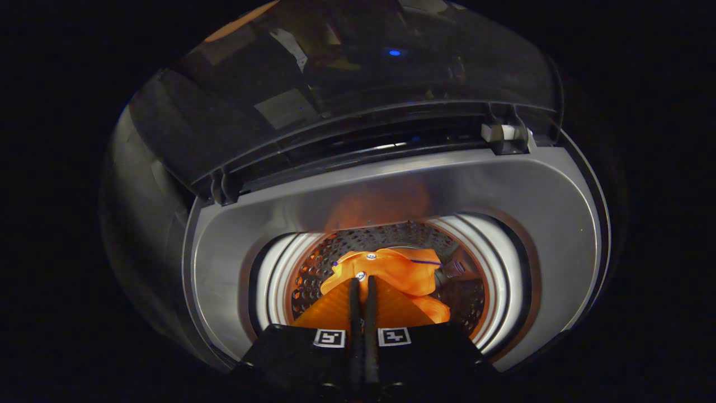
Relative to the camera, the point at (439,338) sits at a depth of 4.9 centimeters.
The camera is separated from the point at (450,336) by 5.0 centimeters.
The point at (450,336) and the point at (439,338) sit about 0.5 centimeters from each other.
